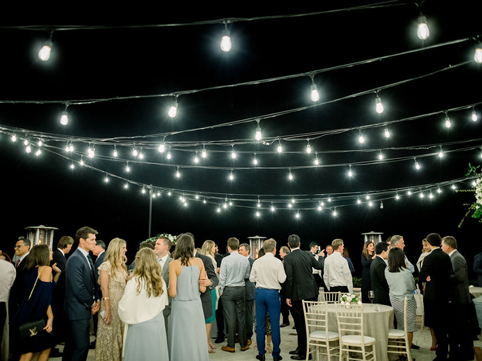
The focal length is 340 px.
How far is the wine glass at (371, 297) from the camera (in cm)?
487.9
